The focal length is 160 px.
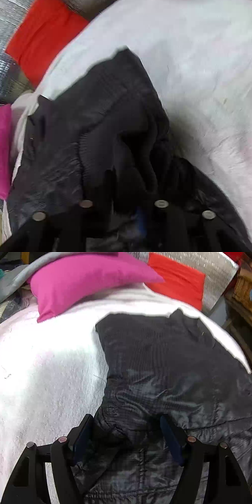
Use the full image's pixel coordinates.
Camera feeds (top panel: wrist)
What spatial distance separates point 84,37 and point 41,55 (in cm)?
27.4

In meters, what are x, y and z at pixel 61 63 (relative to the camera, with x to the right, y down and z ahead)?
(-0.205, -0.203, 0.440)

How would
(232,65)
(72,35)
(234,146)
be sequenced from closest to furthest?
(234,146) → (232,65) → (72,35)

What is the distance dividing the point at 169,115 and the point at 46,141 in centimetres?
23.0

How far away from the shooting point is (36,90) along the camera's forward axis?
0.512 m

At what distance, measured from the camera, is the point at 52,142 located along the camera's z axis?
0.242 metres

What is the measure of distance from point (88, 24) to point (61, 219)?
659mm

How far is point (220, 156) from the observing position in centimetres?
11.5

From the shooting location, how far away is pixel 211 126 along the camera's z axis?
5.08 inches

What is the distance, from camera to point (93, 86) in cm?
19.9

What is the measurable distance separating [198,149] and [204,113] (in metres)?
0.036

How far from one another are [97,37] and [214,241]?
41.9 cm

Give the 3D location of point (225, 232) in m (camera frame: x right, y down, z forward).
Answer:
(0.049, 0.050, 0.049)

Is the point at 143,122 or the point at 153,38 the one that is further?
the point at 153,38

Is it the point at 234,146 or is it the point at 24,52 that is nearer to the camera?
the point at 234,146

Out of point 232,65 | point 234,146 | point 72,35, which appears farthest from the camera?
point 72,35

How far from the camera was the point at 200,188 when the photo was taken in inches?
4.09

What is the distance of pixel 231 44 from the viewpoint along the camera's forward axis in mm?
135

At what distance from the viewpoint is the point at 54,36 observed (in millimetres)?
512

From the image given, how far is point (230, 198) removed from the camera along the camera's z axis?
9.7cm

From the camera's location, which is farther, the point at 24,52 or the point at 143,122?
the point at 24,52

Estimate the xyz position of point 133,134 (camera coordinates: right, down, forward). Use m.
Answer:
(0.006, 0.007, 0.126)

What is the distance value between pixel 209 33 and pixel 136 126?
166mm
